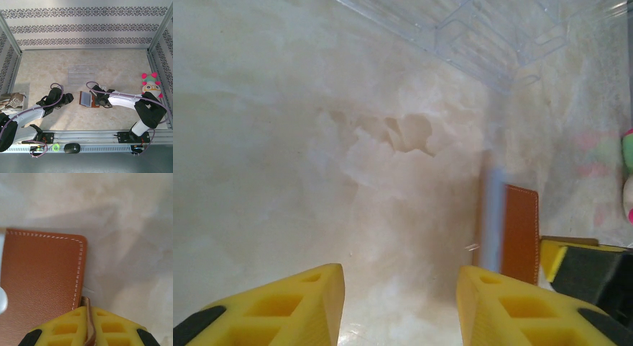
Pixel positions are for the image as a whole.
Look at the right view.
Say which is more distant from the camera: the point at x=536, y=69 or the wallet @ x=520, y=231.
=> the point at x=536, y=69
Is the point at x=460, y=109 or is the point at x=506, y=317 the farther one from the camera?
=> the point at x=460, y=109
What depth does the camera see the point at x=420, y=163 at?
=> about 18.7 centimeters
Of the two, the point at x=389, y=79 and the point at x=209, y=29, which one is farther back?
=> the point at x=389, y=79
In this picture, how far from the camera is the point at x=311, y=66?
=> about 14.3 centimeters
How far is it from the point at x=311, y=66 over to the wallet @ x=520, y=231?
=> about 21.0 centimeters
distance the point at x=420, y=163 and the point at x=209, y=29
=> about 12.8 centimeters
